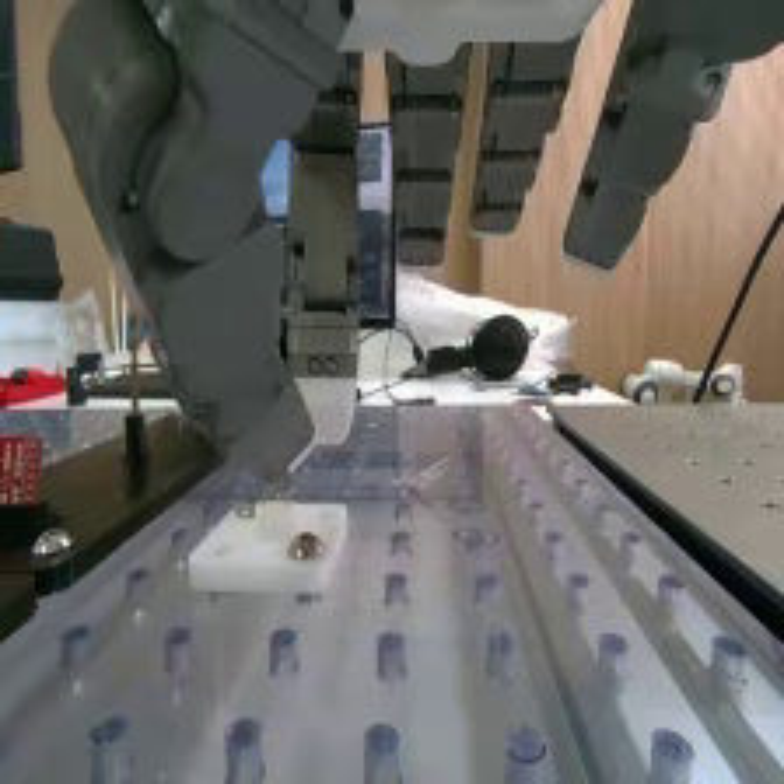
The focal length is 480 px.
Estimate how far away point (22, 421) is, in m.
0.333
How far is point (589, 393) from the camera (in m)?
0.795
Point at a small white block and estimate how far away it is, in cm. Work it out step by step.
Position in the image: (239, 554)
Edges: (201, 544), (341, 550)
Apparent size = √((341 − 201)² + (550 − 544)²) = 140 px
True size ≈ 4.0 cm
Depth = focal length × true size ÷ apparent size = 480 × 4.0 ÷ 140 = 13.7 cm
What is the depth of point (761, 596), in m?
0.132
